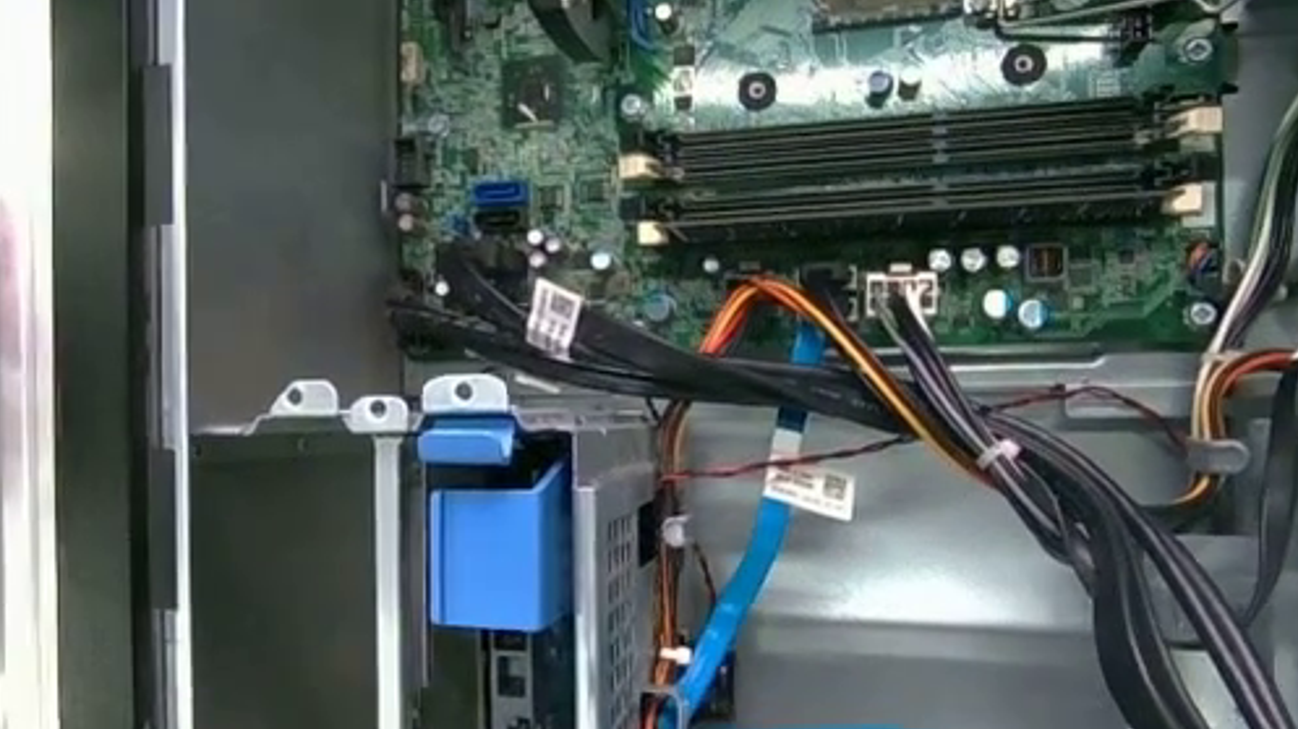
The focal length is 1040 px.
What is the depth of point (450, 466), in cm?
20.1
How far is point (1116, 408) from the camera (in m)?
0.294
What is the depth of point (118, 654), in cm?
20.2
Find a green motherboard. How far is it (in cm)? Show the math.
Position in the image: (784, 92)
Edges: (400, 58), (1228, 58)
Size in pixels = 1228 - 400 = 828 px
Real size ≈ 24.6 cm
Depth = focal length * real size / size in pixels = 1040 * 24.6 / 828 = 30.9 cm
